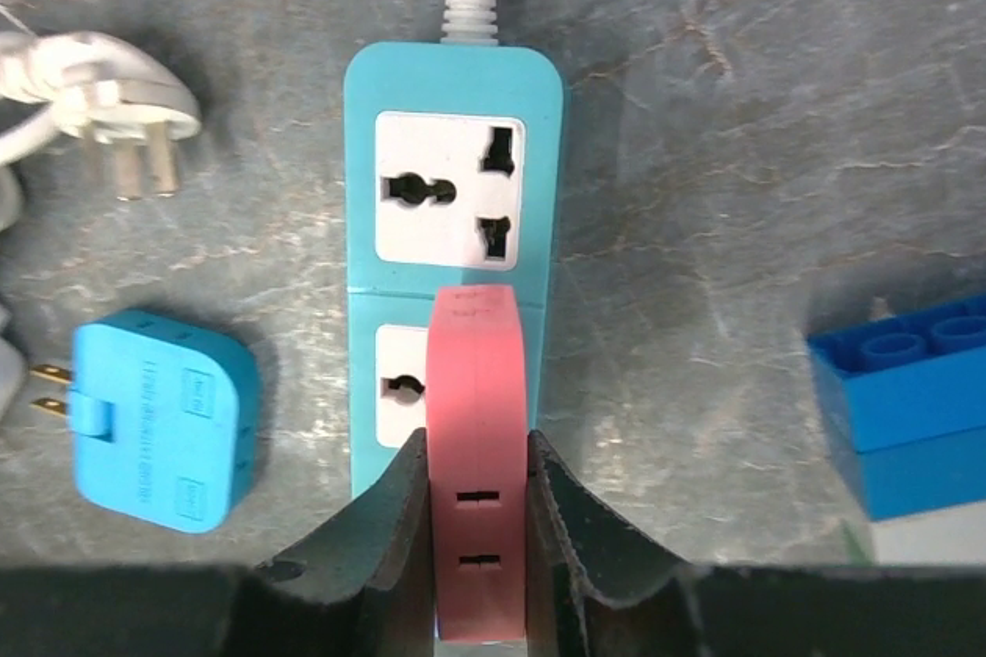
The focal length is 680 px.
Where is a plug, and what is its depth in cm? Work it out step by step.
Location: (161, 404)
Edge pixels: (65, 394), (253, 447)
Span in the image = √((253 − 65)² + (447 − 394)²) = 195 px
True span ≈ 6.0 cm
Depth = focal length × true span / span in the image = 680 × 6.0 / 195 = 20.9 cm
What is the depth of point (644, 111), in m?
0.170
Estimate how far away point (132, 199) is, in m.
0.194
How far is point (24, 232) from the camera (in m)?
0.208
